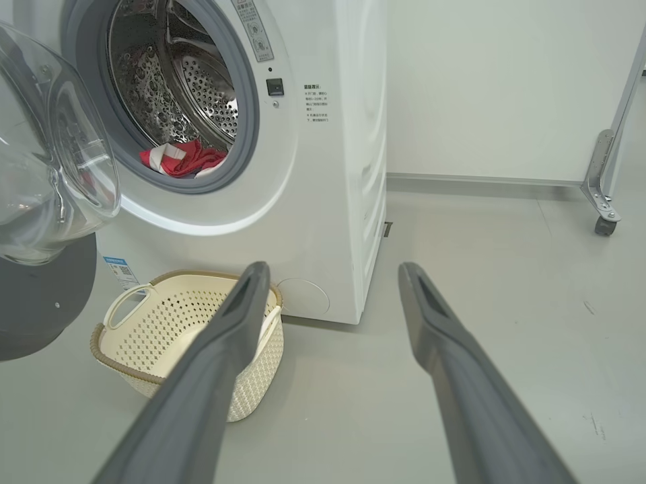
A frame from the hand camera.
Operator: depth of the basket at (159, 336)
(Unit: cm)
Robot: 63.0cm
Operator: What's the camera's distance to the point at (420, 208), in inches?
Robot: 42.2in
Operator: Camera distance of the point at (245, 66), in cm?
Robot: 44.2cm
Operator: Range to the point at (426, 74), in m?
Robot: 0.916m
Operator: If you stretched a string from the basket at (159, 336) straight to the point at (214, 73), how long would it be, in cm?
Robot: 55.9cm
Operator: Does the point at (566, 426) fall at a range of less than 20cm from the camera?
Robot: no
